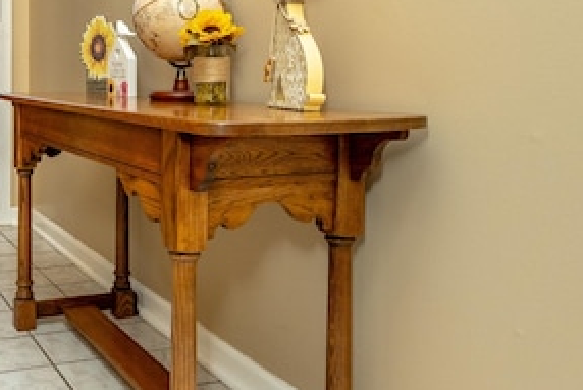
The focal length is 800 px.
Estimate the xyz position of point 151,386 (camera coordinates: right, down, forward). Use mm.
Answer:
(-321, 438, 1854)

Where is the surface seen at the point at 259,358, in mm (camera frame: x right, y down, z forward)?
(-79, 382, 1945)

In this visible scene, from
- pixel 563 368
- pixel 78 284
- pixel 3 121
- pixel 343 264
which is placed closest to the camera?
pixel 563 368

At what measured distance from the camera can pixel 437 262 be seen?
1436 millimetres

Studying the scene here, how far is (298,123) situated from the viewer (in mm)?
1266

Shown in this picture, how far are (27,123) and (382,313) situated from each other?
1232 millimetres

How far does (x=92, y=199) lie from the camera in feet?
9.88

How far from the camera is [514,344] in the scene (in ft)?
4.29

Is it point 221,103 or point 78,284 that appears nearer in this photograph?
point 221,103

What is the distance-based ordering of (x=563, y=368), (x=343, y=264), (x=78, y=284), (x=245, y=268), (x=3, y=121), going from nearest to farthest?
(x=563, y=368), (x=343, y=264), (x=245, y=268), (x=78, y=284), (x=3, y=121)

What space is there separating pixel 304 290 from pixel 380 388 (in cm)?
28

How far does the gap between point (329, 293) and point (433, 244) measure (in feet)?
0.74

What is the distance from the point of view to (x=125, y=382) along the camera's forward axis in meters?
2.04

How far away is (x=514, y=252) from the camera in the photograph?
4.24 feet

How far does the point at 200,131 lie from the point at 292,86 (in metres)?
0.38

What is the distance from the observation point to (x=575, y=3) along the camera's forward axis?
116cm

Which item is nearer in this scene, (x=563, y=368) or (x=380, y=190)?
(x=563, y=368)

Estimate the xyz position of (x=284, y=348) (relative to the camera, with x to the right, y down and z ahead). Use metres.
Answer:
(-0.02, 0.34, 1.85)

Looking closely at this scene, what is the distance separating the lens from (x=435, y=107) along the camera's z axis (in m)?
1.41

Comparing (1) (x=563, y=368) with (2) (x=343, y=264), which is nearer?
(1) (x=563, y=368)

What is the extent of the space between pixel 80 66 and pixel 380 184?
6.25 feet

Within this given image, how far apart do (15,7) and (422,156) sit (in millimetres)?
2880

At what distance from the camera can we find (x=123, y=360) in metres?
2.01
